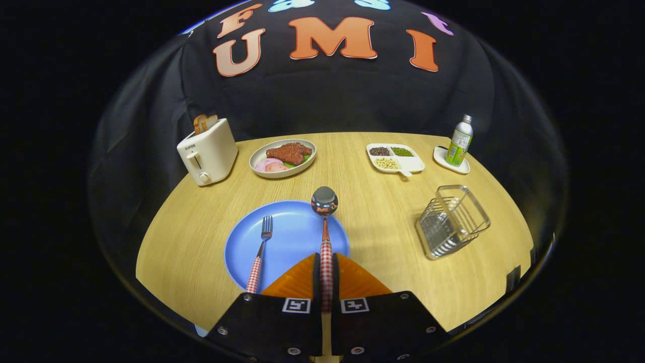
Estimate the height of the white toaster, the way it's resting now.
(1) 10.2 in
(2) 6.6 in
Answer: 2
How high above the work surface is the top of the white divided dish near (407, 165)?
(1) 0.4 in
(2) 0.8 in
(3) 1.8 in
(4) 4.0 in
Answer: 2
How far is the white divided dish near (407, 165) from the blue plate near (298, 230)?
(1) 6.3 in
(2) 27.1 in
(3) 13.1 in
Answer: 3
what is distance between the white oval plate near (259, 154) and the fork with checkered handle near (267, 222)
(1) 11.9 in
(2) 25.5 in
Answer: 1
